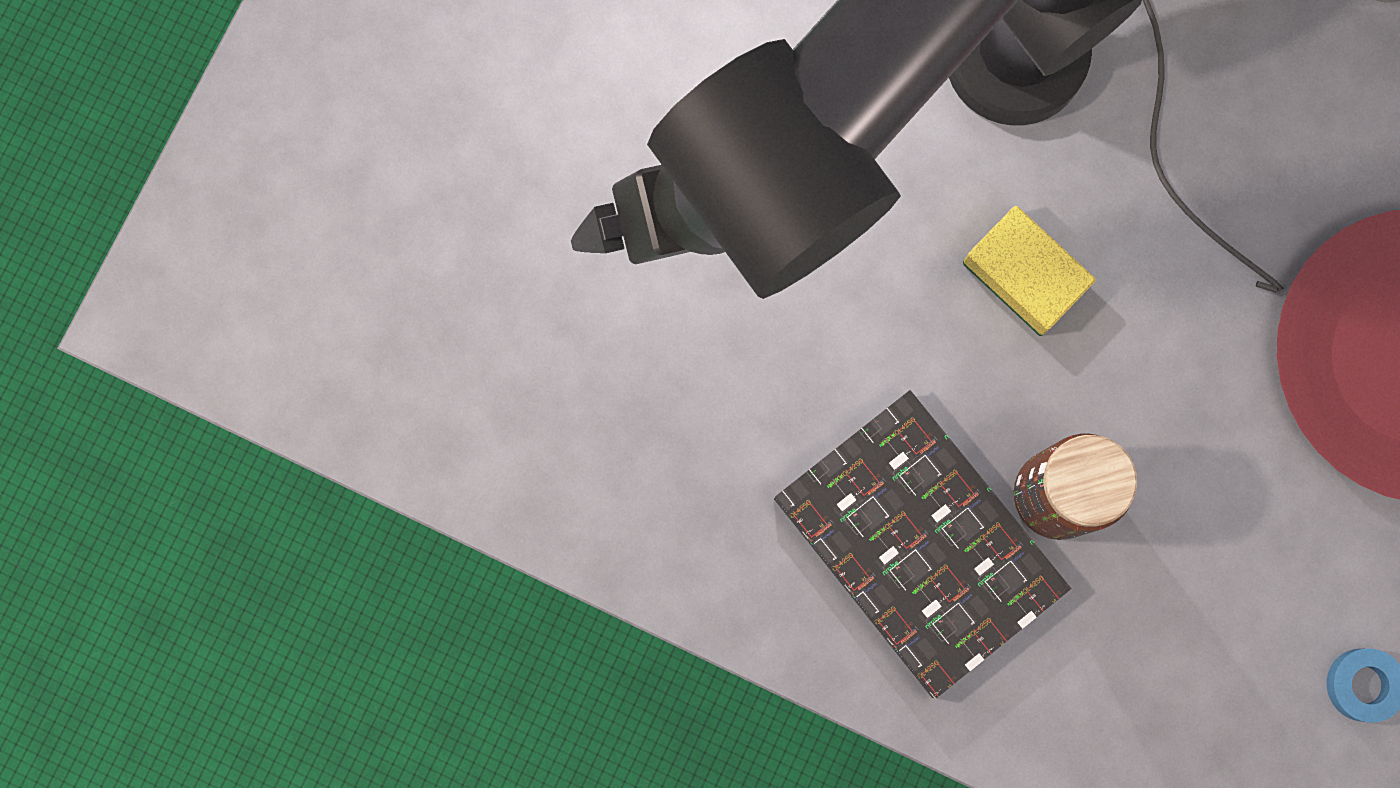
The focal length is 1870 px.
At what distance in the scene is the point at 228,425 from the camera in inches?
64.17

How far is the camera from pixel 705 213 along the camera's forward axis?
100.9 cm

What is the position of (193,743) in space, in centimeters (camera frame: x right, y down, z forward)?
(-67.3, 46.4, 248.2)

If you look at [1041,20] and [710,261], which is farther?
[710,261]

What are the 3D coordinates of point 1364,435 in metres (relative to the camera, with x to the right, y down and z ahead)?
(0.578, 0.036, 1.626)

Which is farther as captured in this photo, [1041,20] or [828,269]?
[828,269]

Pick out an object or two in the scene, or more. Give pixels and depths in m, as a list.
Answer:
- book (922, 544): 1.590 m

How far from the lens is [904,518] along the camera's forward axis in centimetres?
159.3

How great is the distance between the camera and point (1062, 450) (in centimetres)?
148.8

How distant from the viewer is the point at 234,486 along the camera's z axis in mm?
2530

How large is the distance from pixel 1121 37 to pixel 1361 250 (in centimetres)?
28.3

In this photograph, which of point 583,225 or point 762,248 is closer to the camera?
point 762,248

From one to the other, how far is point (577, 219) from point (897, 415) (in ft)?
1.09

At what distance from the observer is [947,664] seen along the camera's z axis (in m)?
1.58

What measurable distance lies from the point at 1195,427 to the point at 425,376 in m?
0.68

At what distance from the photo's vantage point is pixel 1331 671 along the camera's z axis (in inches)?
62.89

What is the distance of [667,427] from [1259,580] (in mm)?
529

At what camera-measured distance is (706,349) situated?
1.64 m
